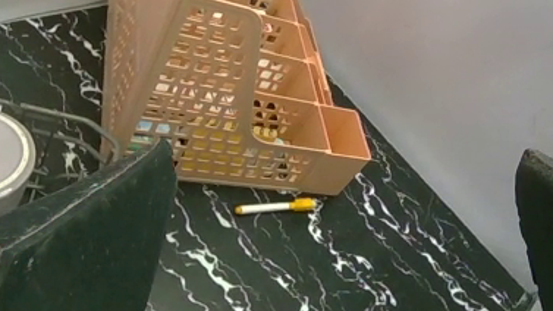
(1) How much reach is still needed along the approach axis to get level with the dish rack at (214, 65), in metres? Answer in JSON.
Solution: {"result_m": 0.294}
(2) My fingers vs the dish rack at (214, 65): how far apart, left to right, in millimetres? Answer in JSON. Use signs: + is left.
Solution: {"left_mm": 132}
